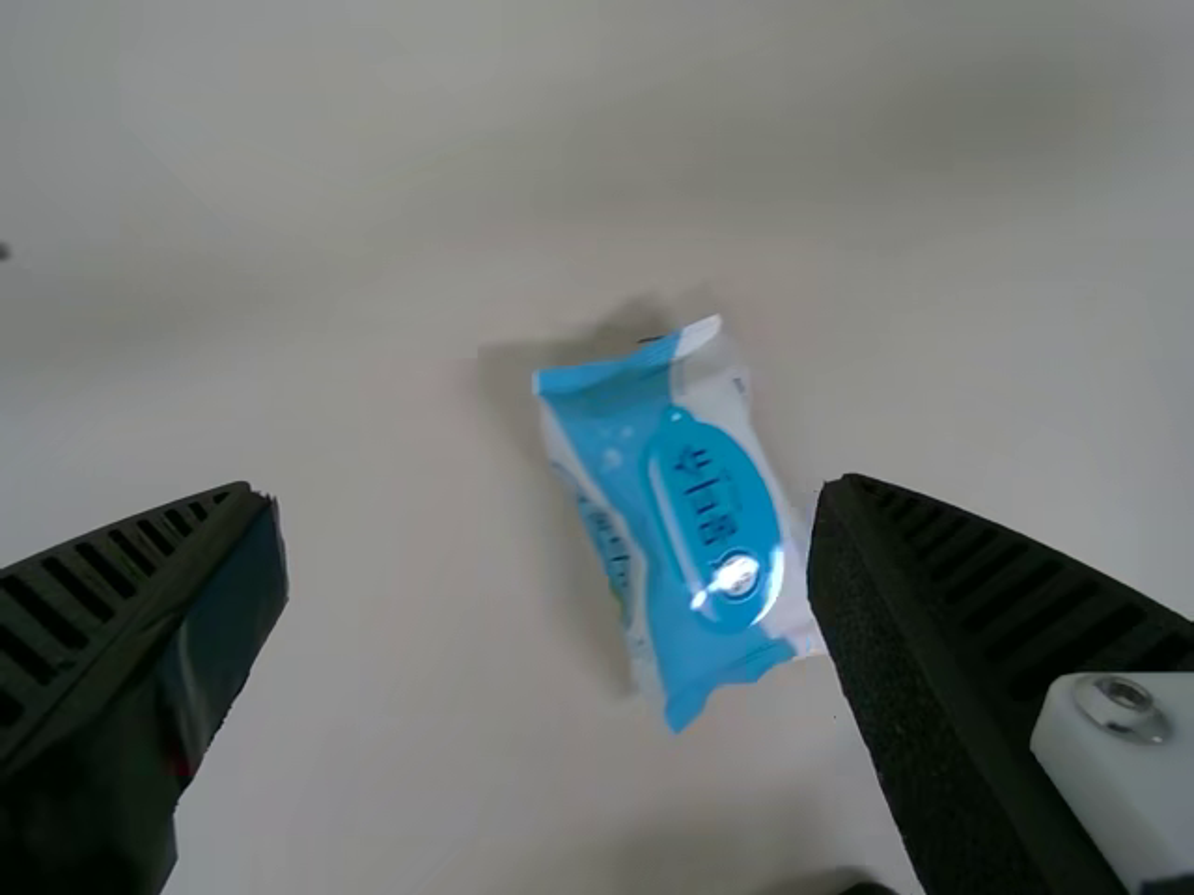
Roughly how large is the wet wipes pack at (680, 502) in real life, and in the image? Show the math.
Real size ~ 13.6 cm
Edges: (624, 356), (750, 681)
Apparent size = sqrt((750 - 624)**2 + (681 - 356)**2) = 349 px
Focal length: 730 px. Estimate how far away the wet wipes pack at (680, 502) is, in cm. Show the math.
Distance from the camera = focal length * real size / apparent size = 730 * 13.6 / 349 = 28.4 cm
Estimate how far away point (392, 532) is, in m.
0.288
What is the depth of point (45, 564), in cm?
8.8
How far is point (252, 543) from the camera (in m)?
0.103
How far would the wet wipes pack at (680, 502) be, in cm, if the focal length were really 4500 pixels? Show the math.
Distance from the camera = focal length * real size / apparent size = 4500 * 13.6 / 349 = 175.4 cm
